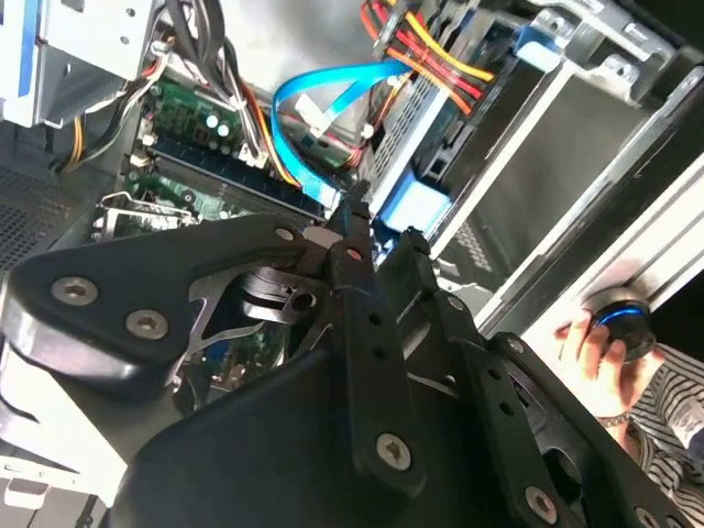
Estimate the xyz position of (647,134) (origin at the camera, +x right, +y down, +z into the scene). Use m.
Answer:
(0.124, -0.053, 0.181)

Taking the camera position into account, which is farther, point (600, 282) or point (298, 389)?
point (600, 282)

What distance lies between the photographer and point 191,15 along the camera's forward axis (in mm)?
206

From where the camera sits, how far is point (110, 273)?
2.95 inches

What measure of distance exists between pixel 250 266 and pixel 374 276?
3.2 cm

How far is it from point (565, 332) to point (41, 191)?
0.51 metres

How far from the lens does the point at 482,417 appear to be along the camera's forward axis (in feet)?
0.26

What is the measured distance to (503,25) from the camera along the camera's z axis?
17.5cm

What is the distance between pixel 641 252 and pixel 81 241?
498 mm

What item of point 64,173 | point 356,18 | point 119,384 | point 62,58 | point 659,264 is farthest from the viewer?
point 659,264

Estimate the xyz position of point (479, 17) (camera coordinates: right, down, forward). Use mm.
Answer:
(55, -105, 184)

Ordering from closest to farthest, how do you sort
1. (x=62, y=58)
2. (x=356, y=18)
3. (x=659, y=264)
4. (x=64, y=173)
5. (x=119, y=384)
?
(x=119, y=384)
(x=62, y=58)
(x=356, y=18)
(x=64, y=173)
(x=659, y=264)

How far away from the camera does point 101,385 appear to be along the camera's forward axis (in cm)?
6.6

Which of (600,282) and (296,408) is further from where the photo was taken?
(600,282)

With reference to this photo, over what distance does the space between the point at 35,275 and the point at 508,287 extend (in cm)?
20.6

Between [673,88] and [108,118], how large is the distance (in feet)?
1.12

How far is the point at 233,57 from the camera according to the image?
0.809ft

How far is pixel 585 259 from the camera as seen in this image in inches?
8.23

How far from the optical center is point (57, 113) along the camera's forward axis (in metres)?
0.19

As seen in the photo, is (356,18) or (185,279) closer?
(185,279)

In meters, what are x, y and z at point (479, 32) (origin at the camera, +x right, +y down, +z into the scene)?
(0.053, -0.095, 0.179)

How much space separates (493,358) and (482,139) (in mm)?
126

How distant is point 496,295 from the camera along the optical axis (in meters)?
0.23
